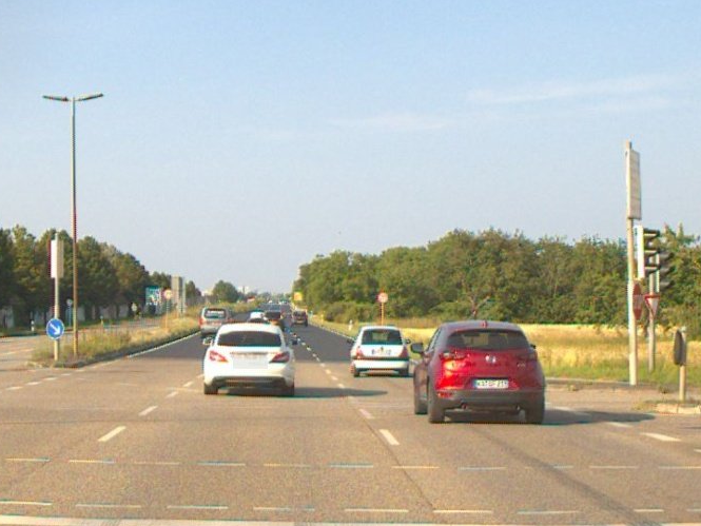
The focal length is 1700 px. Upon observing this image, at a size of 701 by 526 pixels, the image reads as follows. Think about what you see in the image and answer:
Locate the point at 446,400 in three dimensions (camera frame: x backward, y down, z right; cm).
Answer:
(-2512, 193, 141)

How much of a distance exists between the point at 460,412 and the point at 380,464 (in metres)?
6.00

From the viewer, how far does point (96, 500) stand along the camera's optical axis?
1501 cm

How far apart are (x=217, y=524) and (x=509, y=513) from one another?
8.78 feet

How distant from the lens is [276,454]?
20.6m

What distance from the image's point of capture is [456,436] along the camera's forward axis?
2439 centimetres

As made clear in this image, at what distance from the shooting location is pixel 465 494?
1615cm

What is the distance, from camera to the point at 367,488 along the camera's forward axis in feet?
54.9

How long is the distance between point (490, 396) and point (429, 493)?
9007 millimetres

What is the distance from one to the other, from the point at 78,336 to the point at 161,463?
126 ft

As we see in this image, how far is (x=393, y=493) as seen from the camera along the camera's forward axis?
16.1 metres

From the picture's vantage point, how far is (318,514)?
14258 mm

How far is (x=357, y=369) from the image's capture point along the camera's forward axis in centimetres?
4779

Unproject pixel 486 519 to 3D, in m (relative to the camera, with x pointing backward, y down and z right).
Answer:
(-14.18, 2.03, 1.13)

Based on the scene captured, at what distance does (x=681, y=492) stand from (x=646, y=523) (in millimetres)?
2364

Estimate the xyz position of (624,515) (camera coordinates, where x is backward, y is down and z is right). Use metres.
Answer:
(-14.21, 2.00, 2.26)

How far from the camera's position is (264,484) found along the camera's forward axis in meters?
16.9
